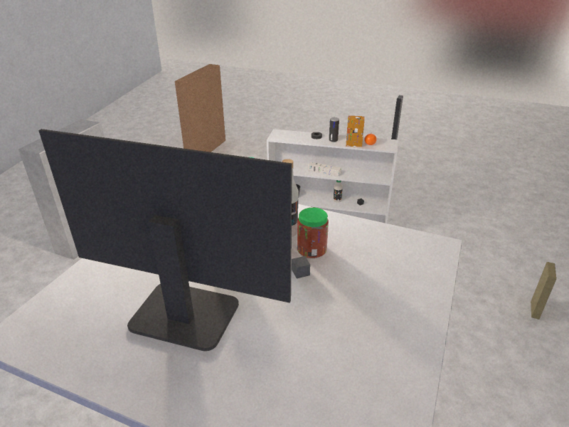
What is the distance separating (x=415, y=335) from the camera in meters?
1.019

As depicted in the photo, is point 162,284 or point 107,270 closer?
point 162,284

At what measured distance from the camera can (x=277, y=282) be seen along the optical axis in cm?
92.2

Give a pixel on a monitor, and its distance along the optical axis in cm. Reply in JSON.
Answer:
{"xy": [178, 226], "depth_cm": 90.9}

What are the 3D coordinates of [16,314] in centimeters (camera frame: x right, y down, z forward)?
(-63.2, 23.7, 107.7)

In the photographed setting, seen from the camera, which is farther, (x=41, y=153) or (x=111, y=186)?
(x=41, y=153)

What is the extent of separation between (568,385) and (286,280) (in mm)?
1771

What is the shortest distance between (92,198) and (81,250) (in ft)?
0.553

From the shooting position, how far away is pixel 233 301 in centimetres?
109.6

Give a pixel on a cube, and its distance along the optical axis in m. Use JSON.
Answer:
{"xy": [301, 267], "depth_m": 1.163}

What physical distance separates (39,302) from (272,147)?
6.151ft

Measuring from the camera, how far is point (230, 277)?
0.953 metres

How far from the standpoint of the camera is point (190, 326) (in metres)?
1.030

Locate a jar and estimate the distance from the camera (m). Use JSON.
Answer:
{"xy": [312, 232], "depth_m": 1.193}

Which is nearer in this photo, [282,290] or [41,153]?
[282,290]

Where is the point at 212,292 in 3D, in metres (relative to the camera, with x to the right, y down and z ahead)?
(-0.177, 0.194, 1.121)

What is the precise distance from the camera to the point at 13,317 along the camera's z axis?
1.067 meters

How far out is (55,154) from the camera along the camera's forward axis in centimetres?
91.6

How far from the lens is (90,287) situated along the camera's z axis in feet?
3.786

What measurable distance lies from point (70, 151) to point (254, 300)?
0.527m
